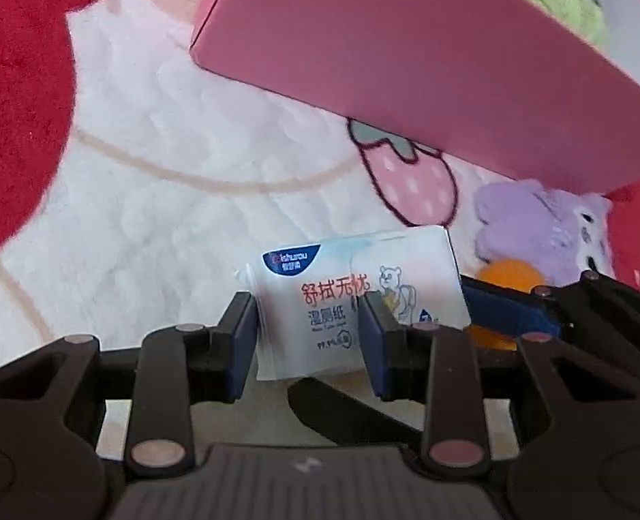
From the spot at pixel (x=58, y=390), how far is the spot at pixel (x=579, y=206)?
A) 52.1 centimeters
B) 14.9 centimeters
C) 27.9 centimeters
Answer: C)
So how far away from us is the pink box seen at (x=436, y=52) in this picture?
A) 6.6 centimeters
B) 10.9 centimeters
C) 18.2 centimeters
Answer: C)
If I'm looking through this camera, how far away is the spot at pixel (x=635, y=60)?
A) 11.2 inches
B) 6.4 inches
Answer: A)
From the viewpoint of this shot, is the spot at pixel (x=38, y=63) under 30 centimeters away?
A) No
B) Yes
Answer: B)
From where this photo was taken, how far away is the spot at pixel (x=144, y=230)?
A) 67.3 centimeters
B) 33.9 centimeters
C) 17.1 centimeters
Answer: C)
